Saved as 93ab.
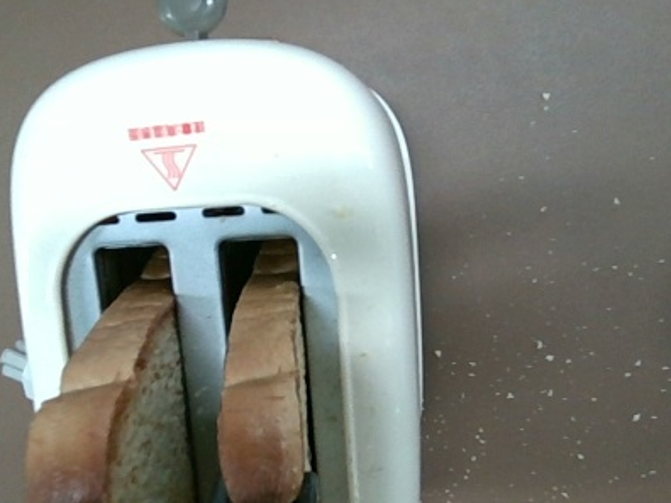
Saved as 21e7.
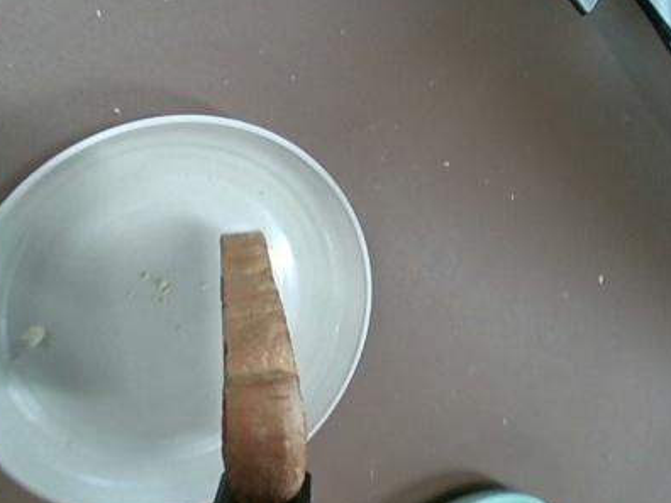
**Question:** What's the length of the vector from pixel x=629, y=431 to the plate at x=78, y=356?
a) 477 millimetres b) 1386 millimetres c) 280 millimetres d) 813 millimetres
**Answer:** a)

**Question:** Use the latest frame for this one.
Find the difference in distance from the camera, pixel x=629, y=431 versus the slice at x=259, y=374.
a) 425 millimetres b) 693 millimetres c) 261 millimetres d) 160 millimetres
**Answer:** a)

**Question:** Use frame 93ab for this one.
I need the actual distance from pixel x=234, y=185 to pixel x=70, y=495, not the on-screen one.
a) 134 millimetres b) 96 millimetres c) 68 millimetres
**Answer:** b)

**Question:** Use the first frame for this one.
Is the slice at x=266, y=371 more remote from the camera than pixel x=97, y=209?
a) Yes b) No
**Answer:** b)

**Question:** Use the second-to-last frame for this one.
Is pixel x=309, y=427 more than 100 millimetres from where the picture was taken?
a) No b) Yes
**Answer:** b)

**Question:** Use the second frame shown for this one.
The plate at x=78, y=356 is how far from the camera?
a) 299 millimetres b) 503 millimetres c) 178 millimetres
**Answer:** a)

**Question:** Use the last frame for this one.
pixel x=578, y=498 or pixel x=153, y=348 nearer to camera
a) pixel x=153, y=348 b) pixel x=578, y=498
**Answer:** a)

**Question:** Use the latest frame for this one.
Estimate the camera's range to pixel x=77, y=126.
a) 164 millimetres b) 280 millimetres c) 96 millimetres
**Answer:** b)

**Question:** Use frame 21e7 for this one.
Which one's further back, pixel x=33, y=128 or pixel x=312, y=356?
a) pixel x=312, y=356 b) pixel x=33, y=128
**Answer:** a)

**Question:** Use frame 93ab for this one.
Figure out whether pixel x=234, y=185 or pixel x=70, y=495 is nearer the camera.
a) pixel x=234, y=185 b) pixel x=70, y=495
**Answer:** b)

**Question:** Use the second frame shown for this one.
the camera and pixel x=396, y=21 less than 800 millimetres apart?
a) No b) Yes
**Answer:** b)

